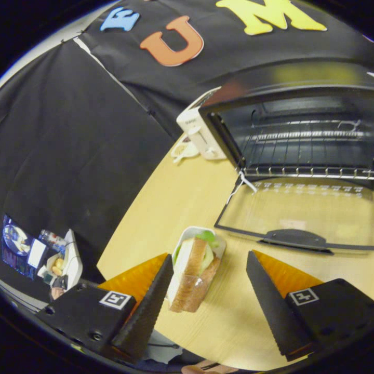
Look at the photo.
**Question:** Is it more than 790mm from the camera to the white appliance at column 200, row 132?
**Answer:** Nope.

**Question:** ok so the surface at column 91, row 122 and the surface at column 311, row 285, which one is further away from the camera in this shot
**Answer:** The surface at column 91, row 122.

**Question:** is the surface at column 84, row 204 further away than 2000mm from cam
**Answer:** Nope.

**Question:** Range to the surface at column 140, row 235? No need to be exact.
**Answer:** 421mm.

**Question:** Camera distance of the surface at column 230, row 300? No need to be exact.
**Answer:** 193mm.

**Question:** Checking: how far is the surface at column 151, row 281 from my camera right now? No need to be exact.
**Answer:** 91mm.

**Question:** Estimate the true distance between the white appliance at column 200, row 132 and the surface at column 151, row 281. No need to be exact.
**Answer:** 351mm.

